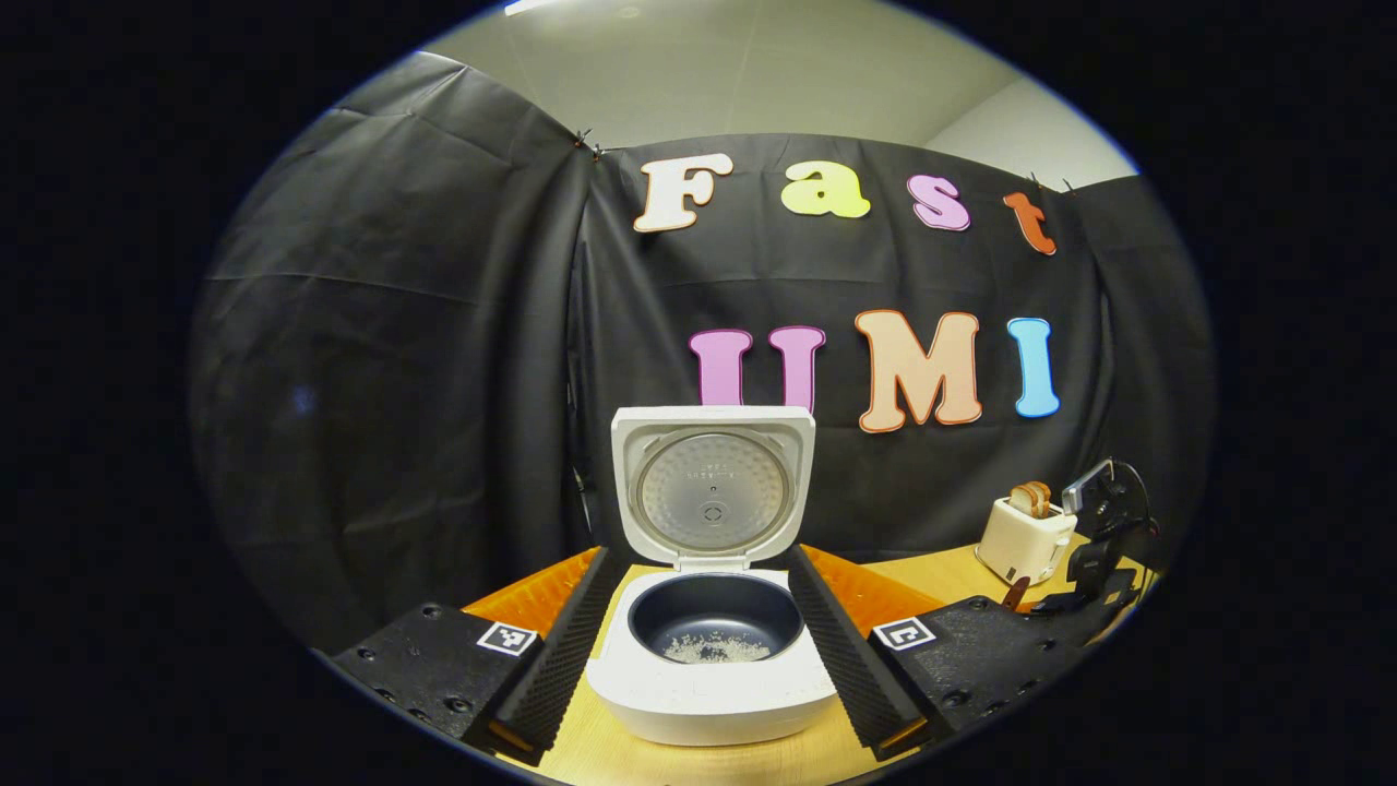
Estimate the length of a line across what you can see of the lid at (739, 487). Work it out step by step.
True span ≈ 22.5 cm
Edges: (617, 487), (807, 487)
Span in pixels = 807 - 617 = 190 px
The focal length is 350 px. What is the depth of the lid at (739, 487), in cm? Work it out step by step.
Distance = focal length · true span / span in pixels = 350 · 22.5 / 190 = 41.4 cm
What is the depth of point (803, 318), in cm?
71.7
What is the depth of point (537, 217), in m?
0.660
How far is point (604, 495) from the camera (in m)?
0.792
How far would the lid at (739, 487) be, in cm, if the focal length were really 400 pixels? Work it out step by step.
Distance = focal length · true span / span in pixels = 400 · 22.5 / 190 = 47.4 cm
